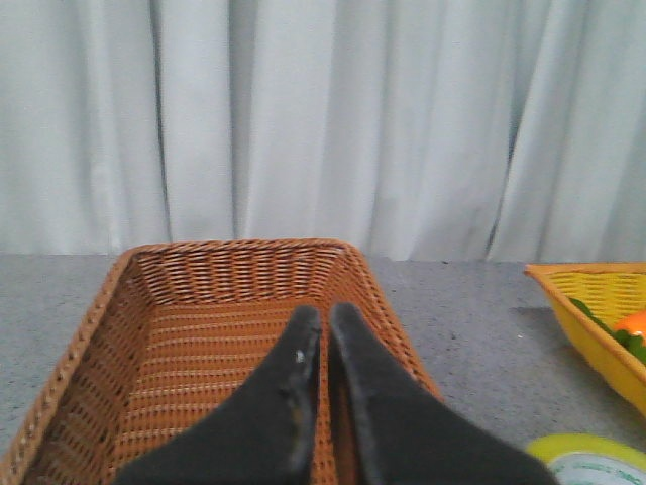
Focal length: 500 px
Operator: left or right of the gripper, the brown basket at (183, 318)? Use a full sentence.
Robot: For alignment with the brown basket at (183, 318), the direction of travel is left.
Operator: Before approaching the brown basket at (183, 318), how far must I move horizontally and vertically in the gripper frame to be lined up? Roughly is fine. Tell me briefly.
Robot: You'd move 5 inches to the left and 7 inches down.
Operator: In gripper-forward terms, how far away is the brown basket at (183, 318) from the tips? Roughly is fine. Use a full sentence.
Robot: The remaining forward travel before the fingers are even with the brown basket at (183, 318) is 13 inches.
